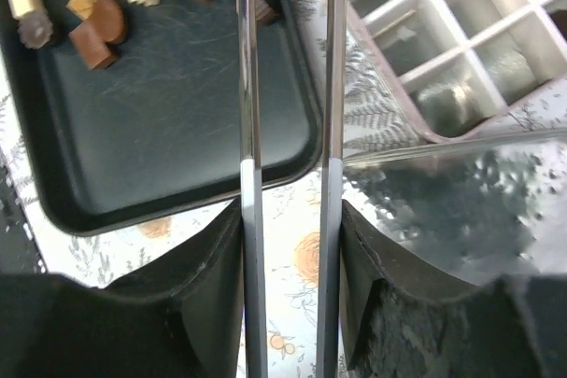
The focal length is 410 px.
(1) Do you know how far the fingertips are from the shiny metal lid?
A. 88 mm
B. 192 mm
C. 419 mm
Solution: B
